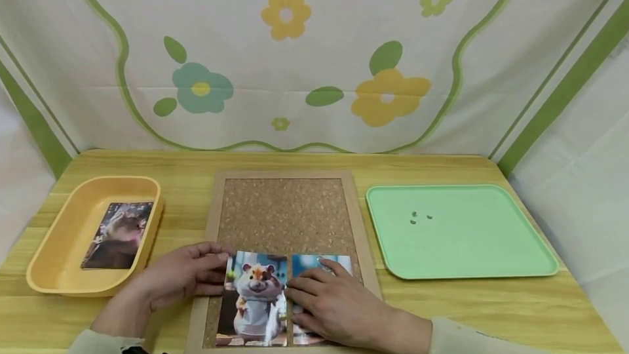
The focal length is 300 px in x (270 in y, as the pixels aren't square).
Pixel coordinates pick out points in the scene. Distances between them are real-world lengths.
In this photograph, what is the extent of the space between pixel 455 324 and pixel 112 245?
55.3 centimetres

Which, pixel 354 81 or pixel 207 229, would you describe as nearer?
pixel 207 229

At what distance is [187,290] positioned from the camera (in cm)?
42.9

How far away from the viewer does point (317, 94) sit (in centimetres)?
62.6

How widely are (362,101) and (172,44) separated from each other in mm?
384

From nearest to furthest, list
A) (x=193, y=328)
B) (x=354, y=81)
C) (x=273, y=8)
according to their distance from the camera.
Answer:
(x=193, y=328)
(x=273, y=8)
(x=354, y=81)

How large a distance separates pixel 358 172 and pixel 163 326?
49.9cm

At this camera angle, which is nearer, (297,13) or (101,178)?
(297,13)

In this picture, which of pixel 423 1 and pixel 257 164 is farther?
pixel 257 164

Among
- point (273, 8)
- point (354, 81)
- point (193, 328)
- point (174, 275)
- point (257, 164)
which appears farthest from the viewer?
point (257, 164)

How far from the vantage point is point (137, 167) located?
2.163 feet

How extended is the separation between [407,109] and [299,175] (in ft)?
0.90

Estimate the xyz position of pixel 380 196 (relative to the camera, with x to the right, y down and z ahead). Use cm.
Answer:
(13.9, 4.6, 66.6)

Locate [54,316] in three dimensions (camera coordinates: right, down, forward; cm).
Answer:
(-40.4, 24.2, 42.9)

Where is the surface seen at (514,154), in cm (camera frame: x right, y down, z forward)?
(44.6, -5.7, 74.1)

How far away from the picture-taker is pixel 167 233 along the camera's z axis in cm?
54.7

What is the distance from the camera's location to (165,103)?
60.9cm

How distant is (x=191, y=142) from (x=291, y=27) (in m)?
0.36

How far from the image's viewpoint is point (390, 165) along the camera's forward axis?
747mm

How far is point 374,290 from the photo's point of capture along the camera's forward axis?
0.52 m

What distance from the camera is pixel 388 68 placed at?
0.60 m

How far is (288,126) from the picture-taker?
2.230 ft

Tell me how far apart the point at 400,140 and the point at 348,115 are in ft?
0.51
